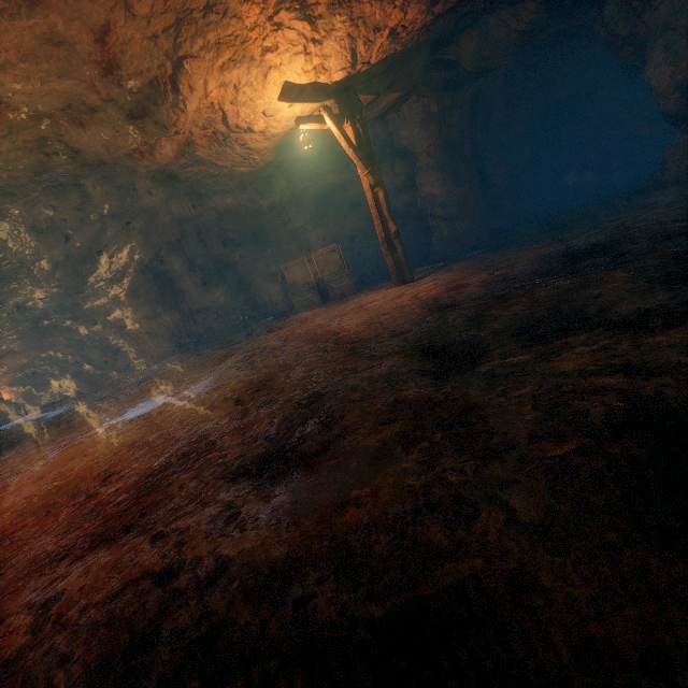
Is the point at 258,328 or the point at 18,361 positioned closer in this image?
the point at 258,328

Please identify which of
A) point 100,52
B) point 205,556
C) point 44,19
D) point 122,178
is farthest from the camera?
point 122,178

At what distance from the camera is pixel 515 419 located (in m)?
1.76

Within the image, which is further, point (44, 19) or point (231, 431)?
point (44, 19)

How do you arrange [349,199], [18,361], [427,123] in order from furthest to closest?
1. [18,361]
2. [349,199]
3. [427,123]

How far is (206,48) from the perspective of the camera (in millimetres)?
5750

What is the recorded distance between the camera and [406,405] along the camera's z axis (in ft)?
7.66

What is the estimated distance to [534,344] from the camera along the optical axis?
2584 millimetres

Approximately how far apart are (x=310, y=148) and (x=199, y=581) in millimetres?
7898

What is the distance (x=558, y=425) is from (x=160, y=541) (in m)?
2.05

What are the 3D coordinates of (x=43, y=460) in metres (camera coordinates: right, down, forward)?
(-3.63, 1.41, 4.15)

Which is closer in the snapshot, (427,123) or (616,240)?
(616,240)

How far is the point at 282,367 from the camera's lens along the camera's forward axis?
464 cm

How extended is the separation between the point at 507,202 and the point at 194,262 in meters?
12.6

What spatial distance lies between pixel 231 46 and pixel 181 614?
308 inches

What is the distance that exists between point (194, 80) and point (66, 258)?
887cm

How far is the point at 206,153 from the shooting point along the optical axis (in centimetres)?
880

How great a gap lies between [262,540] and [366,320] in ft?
14.8

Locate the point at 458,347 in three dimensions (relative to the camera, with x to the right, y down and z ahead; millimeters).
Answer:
(1054, 35, 3168)

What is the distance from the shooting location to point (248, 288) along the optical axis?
14.8 metres

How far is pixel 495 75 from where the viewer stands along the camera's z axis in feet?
36.3

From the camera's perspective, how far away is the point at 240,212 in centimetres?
1385

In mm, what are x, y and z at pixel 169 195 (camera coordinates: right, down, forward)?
(-5828, -4967, 11477)
